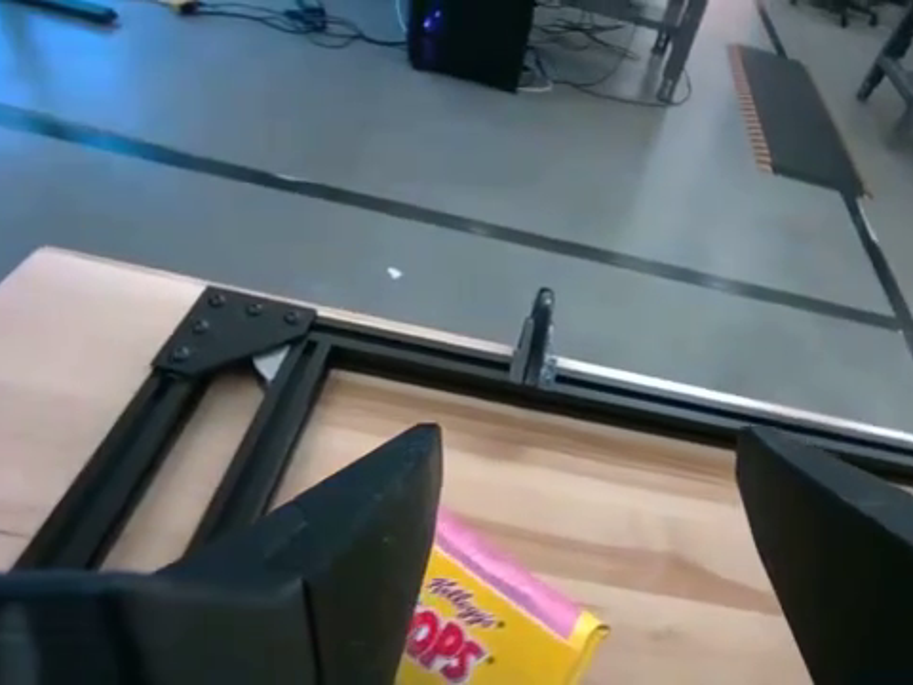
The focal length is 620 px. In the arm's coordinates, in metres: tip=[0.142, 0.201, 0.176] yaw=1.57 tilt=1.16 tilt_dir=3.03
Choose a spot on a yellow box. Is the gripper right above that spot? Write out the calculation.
Yellow box: at (503, 634)
Spot straight below the gripper: (517, 619)
Gap right in the picture ≈ -0.003 m
Gap up in the picture ≈ -0.003 m
Picture right, in the arm's axes = (cos(yaw), sin(yaw)) = (cos(1.57), sin(1.57)) = (0.001, 1.000)
Picture up, in the arm's axes = (-sin(yaw), cos(yaw)) = (-1.000, 0.001)
Move = gap right · picture right + gap up · picture up = -0.003 · (0.001, 1.000) + (-0.003) · (-1.000, 0.001) = (0.003, -0.003) m
New position = tip + move = (0.142, 0.201) + (0.003, -0.003) = (0.145, 0.198) m
Length of the move = √(0.003² + (-0.003)²) = 0.004 m
Lined up (within 0.02 m)? 0.004 < 0.02, so yes
